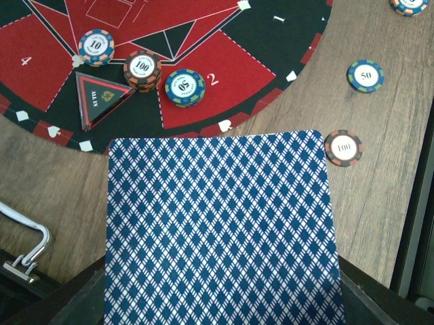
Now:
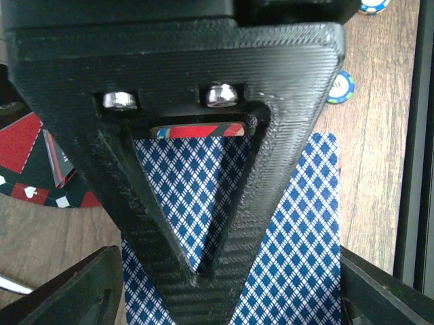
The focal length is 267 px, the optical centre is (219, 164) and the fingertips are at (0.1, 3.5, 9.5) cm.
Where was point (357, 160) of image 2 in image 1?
[377, 147]
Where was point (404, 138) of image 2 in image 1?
[423, 134]
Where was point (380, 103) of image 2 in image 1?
[404, 99]
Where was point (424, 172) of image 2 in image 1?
out of view
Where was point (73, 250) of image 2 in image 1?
[90, 194]
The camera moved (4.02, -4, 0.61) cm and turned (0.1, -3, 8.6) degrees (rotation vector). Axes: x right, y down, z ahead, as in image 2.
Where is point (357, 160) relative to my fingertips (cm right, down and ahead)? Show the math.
Match in image 1: (377, 147)
Lens distortion: small
Without the rotation = (377, 147) rotated by (-0.1, 3, -8.6) degrees = (392, 122)
Shift in y = 122 - 160 = -38 px
Pixels from centre = 122 - 164 = -42 px
Depth = (focal length × move down - pixels from centre × move ahead) / shift = (267 × (-4) - (-42) × 0.61) / (-38) = (-1068 - (-25.62)) / (-38) = -1042.38 / (-38) = 27.4 cm
Right of the camera ≈ 14.3 cm
Down from the camera ≈ -0.5 cm
From the fingertips = (right, down, depth) - fingertips = (14.3, -0.5, 27.4) - (0.1, 3.5, 9.5) = (14.2, -4.0, 17.9) cm
Between the fingers? no
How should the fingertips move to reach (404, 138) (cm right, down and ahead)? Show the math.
Match in image 1: (423, 134)
Lens distortion: small
Without the rotation = (423, 134) rotated by (-0.1, 3, -8.6) degrees = (439, 101)
Shift in y = 101 - 138 = -37 px
Pixels from centre = 101 - 164 = -63 px
Depth = (focal length × move down - pixels from centre × move ahead) / shift = (267 × (-4) - (-63) × 0.61) / (-37) = (-1068 - (-38.43)) / (-37) = -1029.57 / (-37) = 27.8 cm
Right of the camera ≈ 19.5 cm
Down from the camera ≈ -2.8 cm
From the fingertips = (right, down, depth) - fingertips = (19.5, -2.8, 27.8) - (0.1, 3.5, 9.5) = (19.4, -6.3, 18.3) cm
Between the fingers? no
